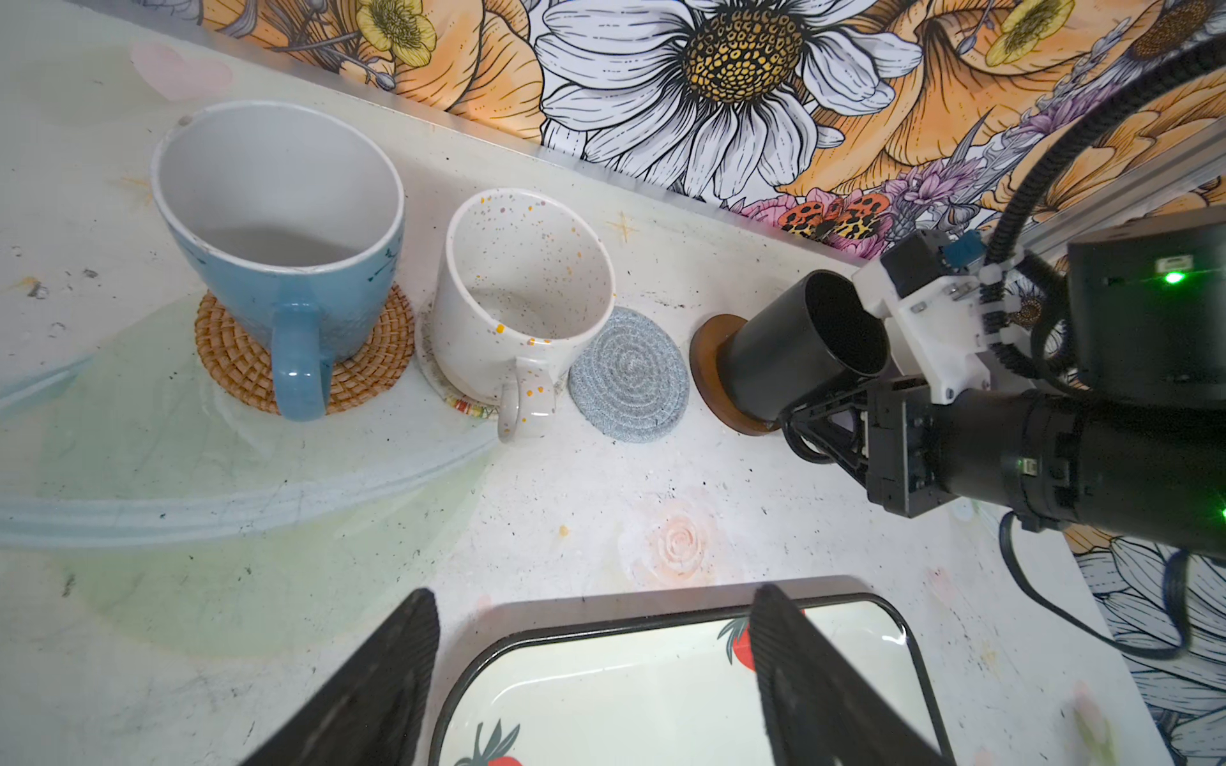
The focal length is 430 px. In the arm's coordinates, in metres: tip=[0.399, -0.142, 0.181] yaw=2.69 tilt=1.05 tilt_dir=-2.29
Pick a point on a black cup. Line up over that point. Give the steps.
Black cup: at (811, 346)
Going straight down, the gripper lands at: (461, 630)
Offset right in the picture ≈ 0.193 m
Offset up in the picture ≈ 0.155 m
Picture right, in the arm's axes = (cos(yaw), sin(yaw)) = (cos(2.69), sin(2.69)) = (-0.900, 0.436)
Picture up, in the arm's axes = (-sin(yaw), cos(yaw)) = (-0.436, -0.900)
Move = offset right × picture right + offset up × picture up = 0.193 × (-0.900, 0.436) + 0.155 × (-0.436, -0.900) = (-0.241, -0.055) m
Target = tip + move = (0.399, -0.142) + (-0.241, -0.055) = (0.158, -0.197) m
Length of the move = √((-0.241)² + (-0.055)²) = 0.247 m
Lined up to begin with (within 0.02 m)? 0.247 ≥ 0.02, so no
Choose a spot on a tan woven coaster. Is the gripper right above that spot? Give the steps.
Tan woven coaster: at (236, 360)
Going straight down, the gripper lands at: (461, 630)
Offset right in the picture ≈ -0.136 m
Offset up in the picture ≈ 0.117 m
Picture right, in the arm's axes = (cos(yaw), sin(yaw)) = (cos(2.69), sin(2.69)) = (-0.900, 0.436)
Picture up, in the arm's axes = (-sin(yaw), cos(yaw)) = (-0.436, -0.900)
Move = offset right × picture right + offset up × picture up = -0.136 × (-0.900, 0.436) + 0.117 × (-0.436, -0.900) = (0.071, -0.165) m
Target = tip + move = (0.399, -0.142) + (0.071, -0.165) = (0.470, -0.307) m
Length of the move = √(0.071² + (-0.165)²) = 0.180 m
Lined up (within 0.02 m)? 0.180 ≥ 0.02, so no
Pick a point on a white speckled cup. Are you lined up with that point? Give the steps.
White speckled cup: at (525, 269)
Going straight down, the gripper lands at: (461, 630)
Offset right in the picture ≈ 0.004 m
Offset up in the picture ≈ 0.192 m
Picture right, in the arm's axes = (cos(yaw), sin(yaw)) = (cos(2.69), sin(2.69)) = (-0.900, 0.436)
Picture up, in the arm's axes = (-sin(yaw), cos(yaw)) = (-0.436, -0.900)
Move = offset right × picture right + offset up × picture up = 0.004 × (-0.900, 0.436) + 0.192 × (-0.436, -0.900) = (-0.087, -0.171) m
Target = tip + move = (0.399, -0.142) + (-0.087, -0.171) = (0.312, -0.313) m
Length of the move = √((-0.087)² + (-0.171)²) = 0.192 m
Lined up (within 0.02 m)? 0.192 ≥ 0.02, so no
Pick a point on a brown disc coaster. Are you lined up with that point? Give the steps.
Brown disc coaster: at (721, 325)
Going straight down, the gripper lands at: (461, 630)
Offset right in the picture ≈ 0.198 m
Offset up in the picture ≈ 0.228 m
Picture right, in the arm's axes = (cos(yaw), sin(yaw)) = (cos(2.69), sin(2.69)) = (-0.900, 0.436)
Picture up, in the arm's axes = (-sin(yaw), cos(yaw)) = (-0.436, -0.900)
Move = offset right × picture right + offset up × picture up = 0.198 × (-0.900, 0.436) + 0.228 × (-0.436, -0.900) = (-0.278, -0.119) m
Target = tip + move = (0.399, -0.142) + (-0.278, -0.119) = (0.121, -0.261) m
Length of the move = √((-0.278)² + (-0.119)²) = 0.302 m
Lined up (within 0.02 m)? 0.302 ≥ 0.02, so no
